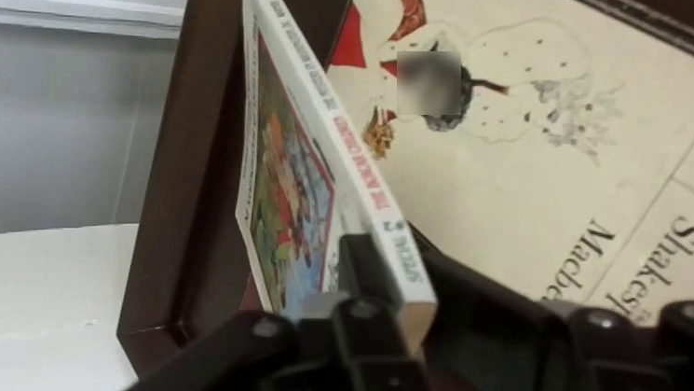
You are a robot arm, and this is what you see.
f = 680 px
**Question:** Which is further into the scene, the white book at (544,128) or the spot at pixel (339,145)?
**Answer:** the white book at (544,128)

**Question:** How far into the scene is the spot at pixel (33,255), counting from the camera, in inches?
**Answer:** 21.7 in

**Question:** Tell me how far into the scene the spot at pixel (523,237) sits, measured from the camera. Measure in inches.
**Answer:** 9.3 in

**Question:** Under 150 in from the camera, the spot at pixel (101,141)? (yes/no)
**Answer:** yes

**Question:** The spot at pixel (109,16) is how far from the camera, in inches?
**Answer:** 50.4 in

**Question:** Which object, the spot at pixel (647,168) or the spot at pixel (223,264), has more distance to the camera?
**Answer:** the spot at pixel (223,264)

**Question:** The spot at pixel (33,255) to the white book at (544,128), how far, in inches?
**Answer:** 18.2 in

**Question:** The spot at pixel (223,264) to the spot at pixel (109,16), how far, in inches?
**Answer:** 40.5 in

